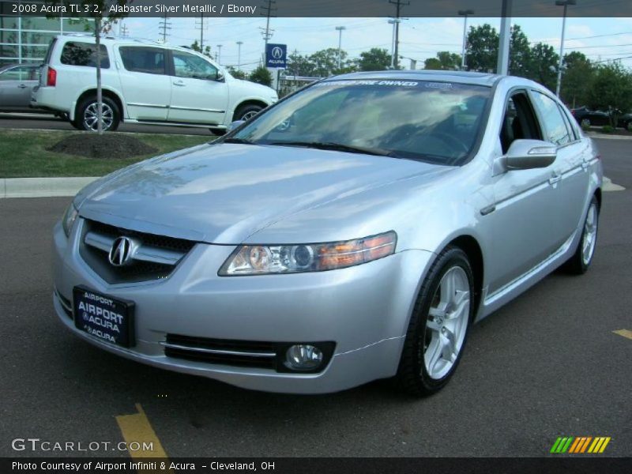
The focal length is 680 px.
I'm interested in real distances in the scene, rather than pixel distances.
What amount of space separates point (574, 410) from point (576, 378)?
1.41 ft

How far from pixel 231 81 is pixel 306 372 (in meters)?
12.1

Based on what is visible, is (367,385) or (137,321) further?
(367,385)

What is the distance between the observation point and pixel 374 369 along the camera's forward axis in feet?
9.66

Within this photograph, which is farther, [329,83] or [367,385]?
[329,83]

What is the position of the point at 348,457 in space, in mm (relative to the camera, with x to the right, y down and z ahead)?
(134, 902, 2801)

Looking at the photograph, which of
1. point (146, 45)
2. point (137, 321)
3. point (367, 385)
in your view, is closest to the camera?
point (137, 321)

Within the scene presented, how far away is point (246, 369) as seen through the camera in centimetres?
281

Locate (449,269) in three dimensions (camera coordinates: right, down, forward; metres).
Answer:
(0.64, 0.16, 3.27)

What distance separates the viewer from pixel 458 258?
3332 millimetres

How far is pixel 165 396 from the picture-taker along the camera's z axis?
3232mm

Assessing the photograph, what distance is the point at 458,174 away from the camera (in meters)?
3.56

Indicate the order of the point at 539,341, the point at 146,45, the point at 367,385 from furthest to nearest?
1. the point at 146,45
2. the point at 539,341
3. the point at 367,385

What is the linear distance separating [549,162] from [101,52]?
11.1 meters

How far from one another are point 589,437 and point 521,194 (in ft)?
4.93

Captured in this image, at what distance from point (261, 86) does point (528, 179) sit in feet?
36.0

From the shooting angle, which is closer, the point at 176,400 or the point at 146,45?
the point at 176,400

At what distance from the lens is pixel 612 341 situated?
4324mm

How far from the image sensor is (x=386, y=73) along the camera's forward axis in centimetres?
479

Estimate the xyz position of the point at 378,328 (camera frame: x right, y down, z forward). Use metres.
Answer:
(0.26, 0.38, 2.88)

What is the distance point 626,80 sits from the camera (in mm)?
41500

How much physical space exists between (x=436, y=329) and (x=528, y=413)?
58 centimetres

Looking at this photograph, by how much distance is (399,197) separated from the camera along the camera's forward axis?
3.15m
